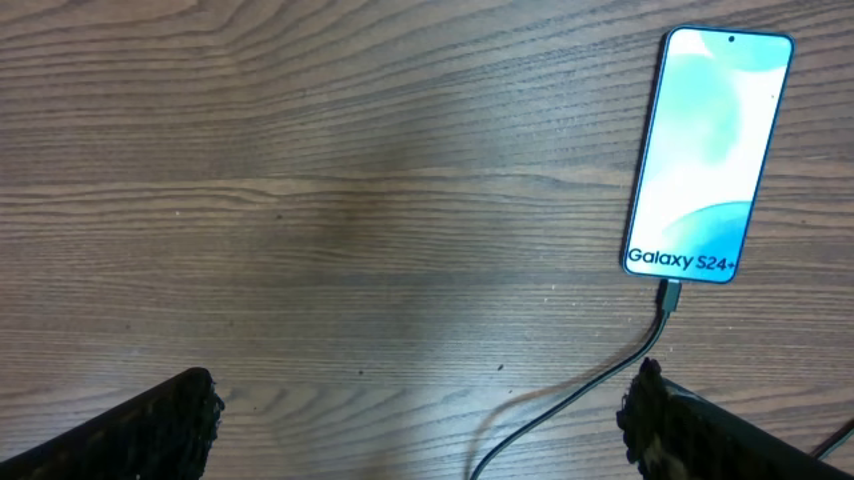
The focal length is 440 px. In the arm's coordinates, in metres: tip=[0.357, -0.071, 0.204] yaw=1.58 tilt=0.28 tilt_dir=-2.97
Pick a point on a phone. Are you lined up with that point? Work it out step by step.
Phone: at (725, 66)
Going straight down, the gripper lands at: (441, 235)
Offset right in the picture ~ 0.173 m
Offset up in the picture ~ 0.111 m
Picture right, in the arm's axes = (cos(yaw), sin(yaw)) = (cos(1.58), sin(1.58)) = (-0.009, 1.000)
Picture up, in the arm's axes = (-sin(yaw), cos(yaw)) = (-1.000, -0.009)
Move = offset right * picture right + offset up * picture up = 0.173 * (-0.009, 1.000) + 0.111 * (-1.000, -0.009) = (-0.113, 0.172) m
Target = tip + move = (0.357, -0.071) + (-0.113, 0.172) = (0.244, 0.101) m
Length of the move = sqrt((-0.113)**2 + 0.172**2) = 0.206 m
Lined up (within 0.02 m)? 0.206 >= 0.02, so no
